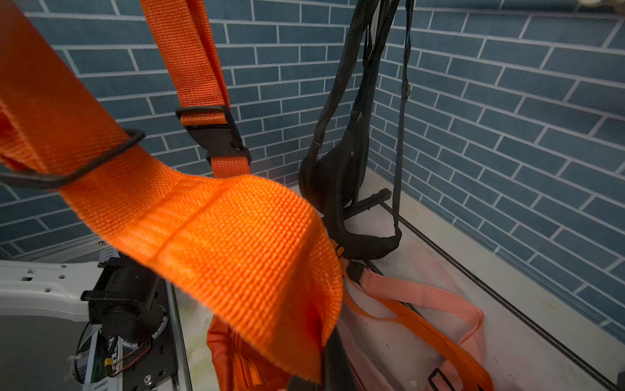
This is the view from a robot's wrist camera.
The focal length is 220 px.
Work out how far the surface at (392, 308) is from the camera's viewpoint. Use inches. Roughly 17.6 inches
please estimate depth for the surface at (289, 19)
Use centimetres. Roughly 53.5 centimetres
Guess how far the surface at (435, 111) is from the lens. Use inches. Roughly 24.5 inches
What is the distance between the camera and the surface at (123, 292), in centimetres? Roughly 31.1 centimetres
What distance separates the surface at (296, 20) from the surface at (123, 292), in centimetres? Roughly 63.1 centimetres
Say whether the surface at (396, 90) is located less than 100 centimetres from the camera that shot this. Yes
